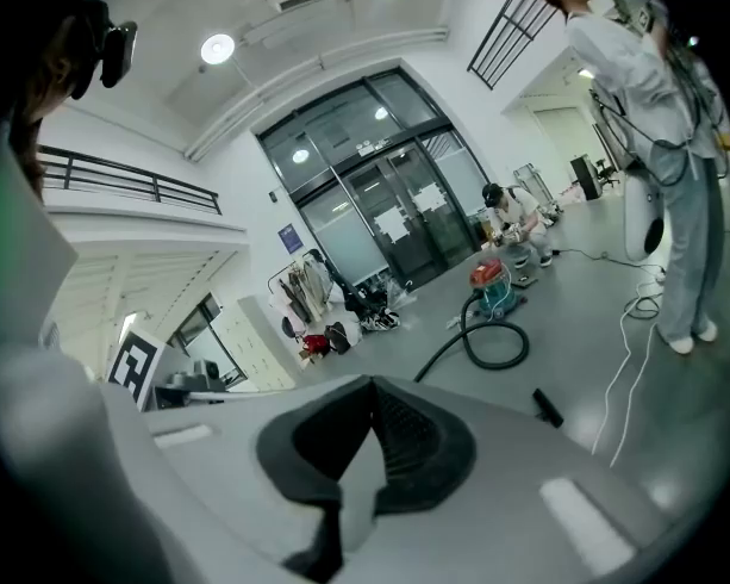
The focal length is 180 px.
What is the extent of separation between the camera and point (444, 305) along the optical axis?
2.08 meters

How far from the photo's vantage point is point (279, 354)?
303.9 cm

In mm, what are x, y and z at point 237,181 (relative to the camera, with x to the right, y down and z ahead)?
(-2491, -2127, 2803)

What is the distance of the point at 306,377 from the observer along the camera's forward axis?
2508 millimetres

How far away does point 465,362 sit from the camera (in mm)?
1119

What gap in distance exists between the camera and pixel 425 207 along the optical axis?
3.06 meters

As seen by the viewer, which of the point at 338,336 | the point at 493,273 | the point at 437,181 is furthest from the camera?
the point at 437,181

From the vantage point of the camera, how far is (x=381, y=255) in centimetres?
329.3

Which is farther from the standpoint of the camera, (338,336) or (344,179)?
(344,179)

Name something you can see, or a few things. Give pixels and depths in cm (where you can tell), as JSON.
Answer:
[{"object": "canister", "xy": [494, 281], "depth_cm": 118.4}, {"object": "nozzle", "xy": [548, 409]}]

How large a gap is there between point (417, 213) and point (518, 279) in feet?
6.99

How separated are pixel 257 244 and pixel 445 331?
129.82 inches

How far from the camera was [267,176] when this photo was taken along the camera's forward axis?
279.1cm

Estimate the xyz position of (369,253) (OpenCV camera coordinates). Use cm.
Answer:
(8.6, -71.6, 329.8)

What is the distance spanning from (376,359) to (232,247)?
296.5 cm

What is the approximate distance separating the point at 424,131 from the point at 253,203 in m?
3.54

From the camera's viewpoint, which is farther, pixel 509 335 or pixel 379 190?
pixel 379 190

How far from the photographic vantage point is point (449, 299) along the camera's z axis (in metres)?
2.14
